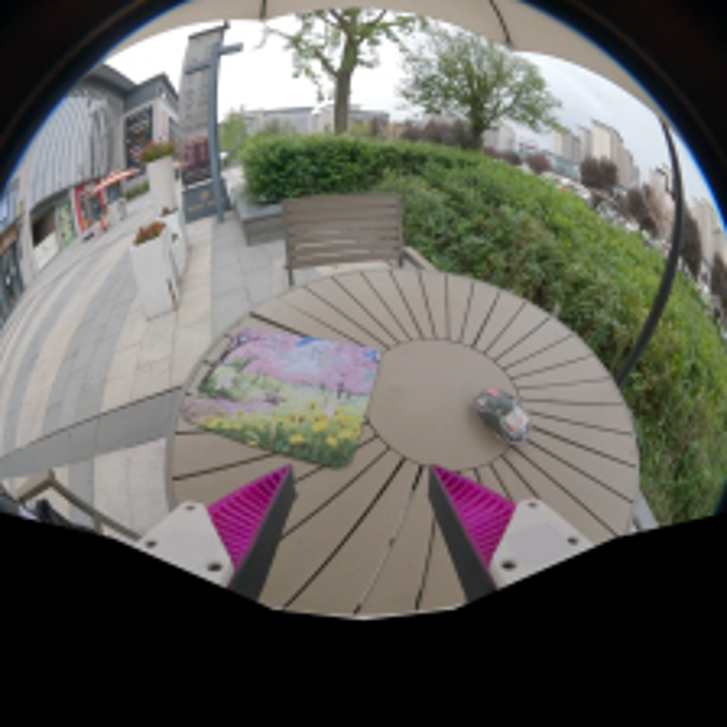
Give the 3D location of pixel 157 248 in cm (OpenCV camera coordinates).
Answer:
(-155.0, -85.7, 156.7)

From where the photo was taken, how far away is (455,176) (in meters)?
2.563

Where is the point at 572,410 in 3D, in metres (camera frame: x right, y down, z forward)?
(0.364, 0.084, 0.389)

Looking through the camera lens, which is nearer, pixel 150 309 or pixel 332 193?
pixel 150 309

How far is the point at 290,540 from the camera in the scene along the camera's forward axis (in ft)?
0.844

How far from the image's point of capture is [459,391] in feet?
1.387

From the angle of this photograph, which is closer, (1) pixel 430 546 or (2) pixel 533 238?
(1) pixel 430 546

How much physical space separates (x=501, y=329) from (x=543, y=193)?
302.4 cm

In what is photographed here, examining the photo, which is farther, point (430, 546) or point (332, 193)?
point (332, 193)

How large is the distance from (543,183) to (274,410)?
361.0cm

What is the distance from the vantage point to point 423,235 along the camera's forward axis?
2.349 meters

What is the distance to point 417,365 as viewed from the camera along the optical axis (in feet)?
1.512

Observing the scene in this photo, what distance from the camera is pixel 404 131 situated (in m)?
3.936

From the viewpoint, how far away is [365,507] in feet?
0.958

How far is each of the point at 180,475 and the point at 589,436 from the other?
621 millimetres

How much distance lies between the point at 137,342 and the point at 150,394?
0.634 m

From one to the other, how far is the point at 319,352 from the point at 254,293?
1839 mm

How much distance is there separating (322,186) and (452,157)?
1851 millimetres

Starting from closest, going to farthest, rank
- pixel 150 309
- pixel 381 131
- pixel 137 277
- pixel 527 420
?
pixel 527 420 < pixel 137 277 < pixel 150 309 < pixel 381 131

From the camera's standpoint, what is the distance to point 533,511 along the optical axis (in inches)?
3.39

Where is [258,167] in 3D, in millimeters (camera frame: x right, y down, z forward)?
(-1213, -2236, 2504)

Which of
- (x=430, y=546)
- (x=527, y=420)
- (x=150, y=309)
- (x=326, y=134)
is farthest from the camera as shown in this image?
(x=326, y=134)

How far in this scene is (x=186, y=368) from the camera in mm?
1470
